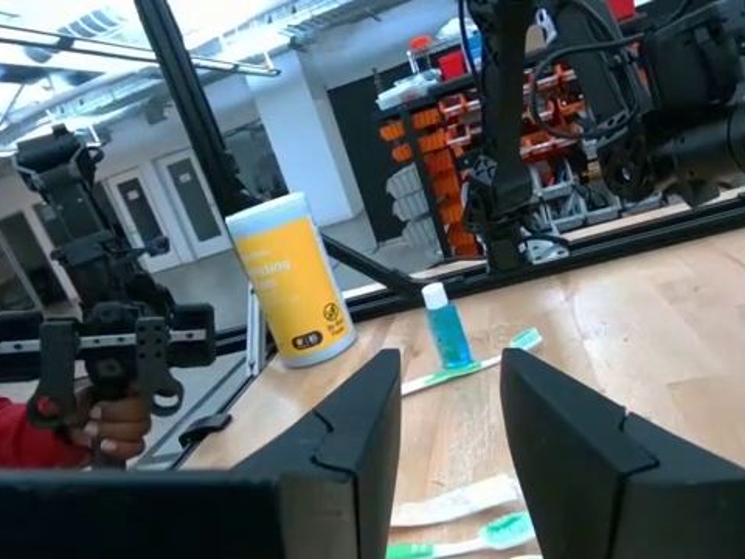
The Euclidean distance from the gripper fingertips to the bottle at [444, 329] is 41 centimeters.
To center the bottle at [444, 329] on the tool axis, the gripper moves 3 centimeters right and 17 centimeters down.
